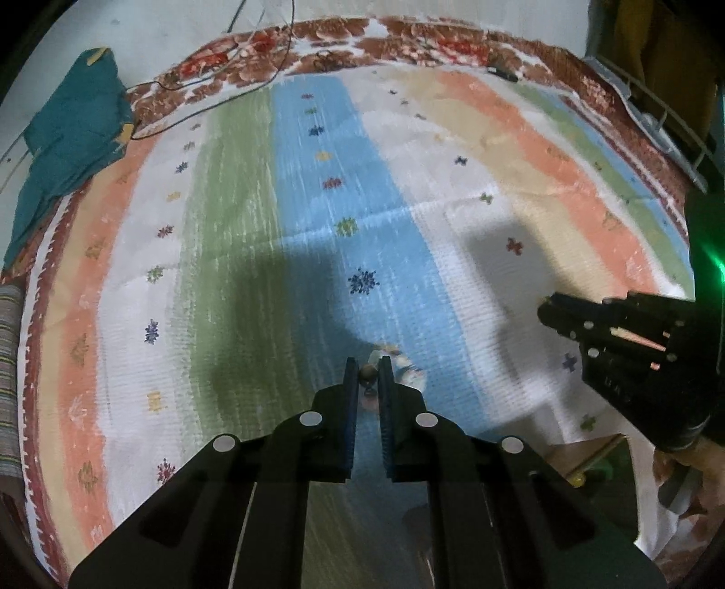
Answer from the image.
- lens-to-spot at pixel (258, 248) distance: 22.6 cm
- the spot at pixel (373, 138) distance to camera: 29.4 cm
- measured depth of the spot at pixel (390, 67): 42.8 cm
